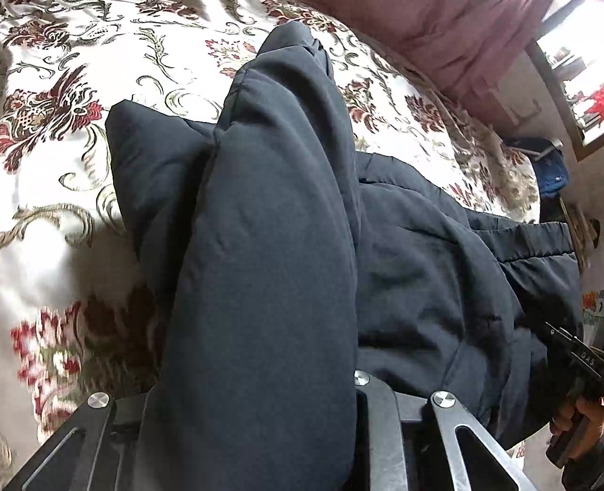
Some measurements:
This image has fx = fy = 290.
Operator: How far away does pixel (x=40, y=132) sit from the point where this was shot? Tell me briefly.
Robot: Roughly 17.0 cm.
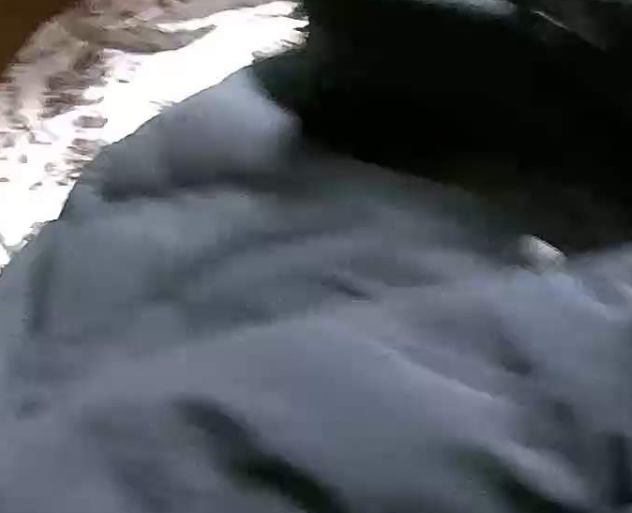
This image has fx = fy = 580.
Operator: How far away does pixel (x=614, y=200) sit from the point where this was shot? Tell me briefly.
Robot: Roughly 18.0 cm.
